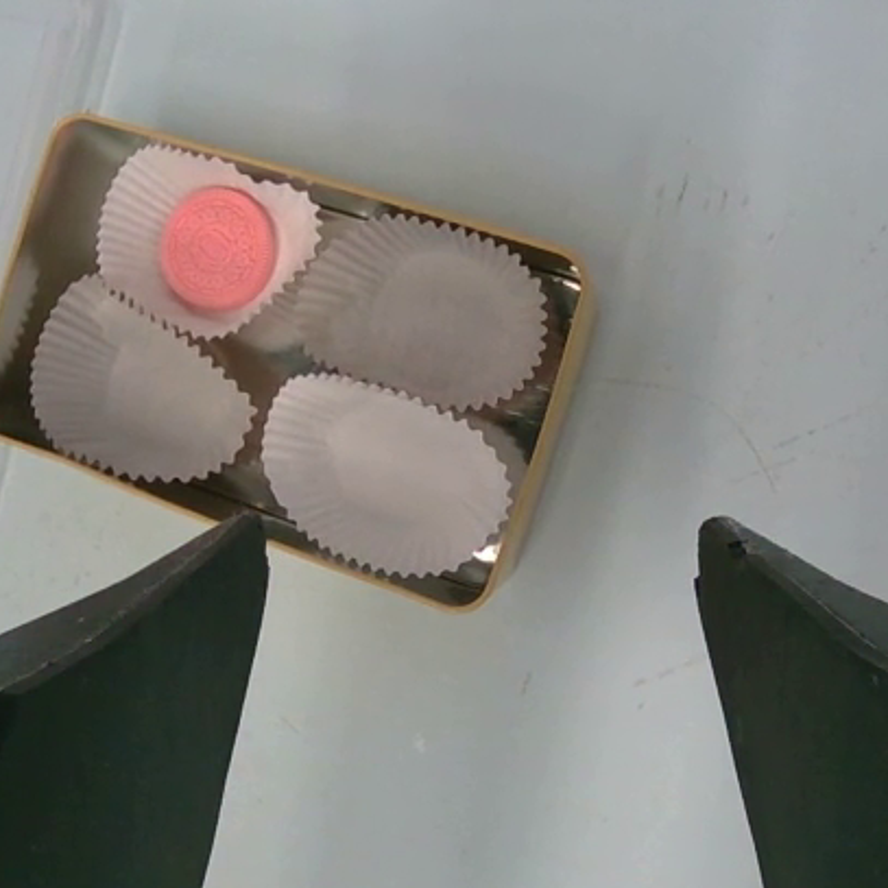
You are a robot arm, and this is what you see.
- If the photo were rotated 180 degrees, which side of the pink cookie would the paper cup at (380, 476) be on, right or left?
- Left.
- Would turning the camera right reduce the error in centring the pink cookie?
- No.
